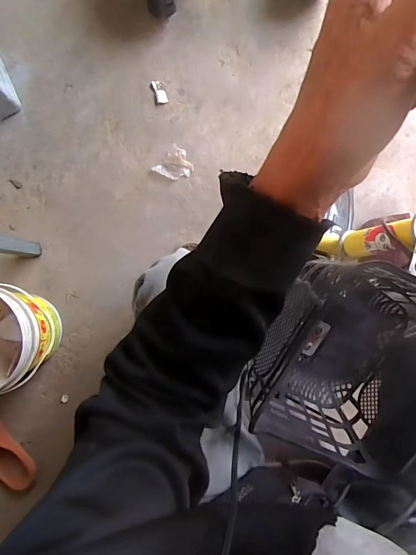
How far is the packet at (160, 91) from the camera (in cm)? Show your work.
Opposite edges: (155, 80), (163, 105)
Physical size ≈ 6.2 cm
Apparent size = sqrt((163 - 155)^2 + (105 - 80)^2) = 26 px
Focal length ≈ 350 px
Distance = focal length * physical size / apparent size = 350 * 6.2 / 26 = 83.5 cm
